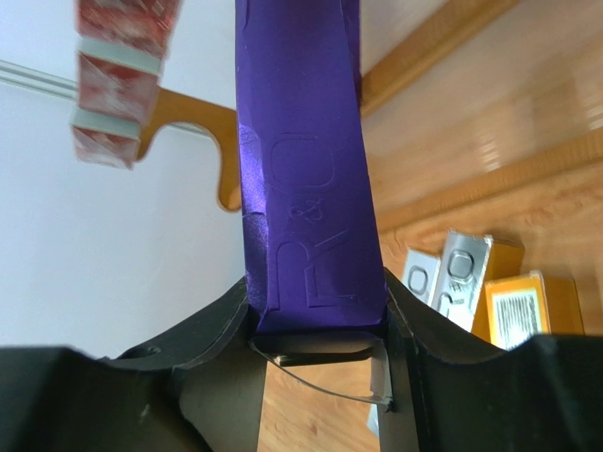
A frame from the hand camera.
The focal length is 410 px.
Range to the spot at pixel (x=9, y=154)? Looks like 0.797 m.
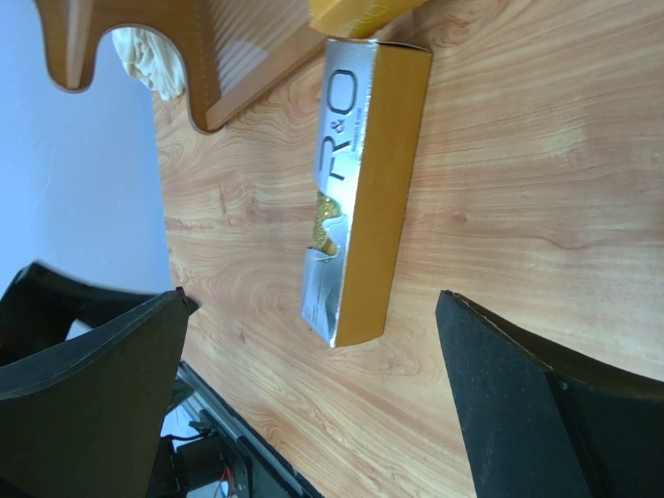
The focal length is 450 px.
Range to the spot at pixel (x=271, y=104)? Looks like 0.413 m.
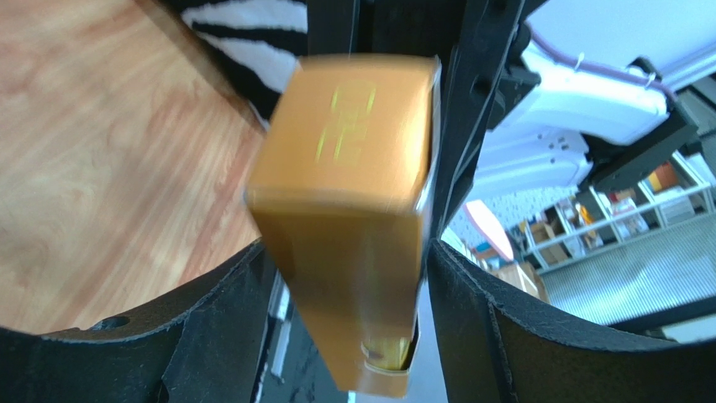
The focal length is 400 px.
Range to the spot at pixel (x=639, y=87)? Looks like 0.372 m.
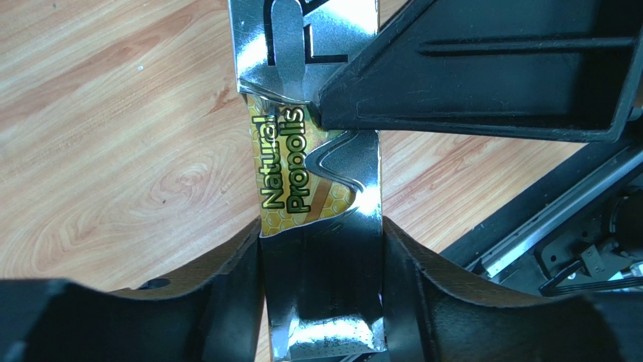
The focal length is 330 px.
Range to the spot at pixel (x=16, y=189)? Looks like 0.220 m.
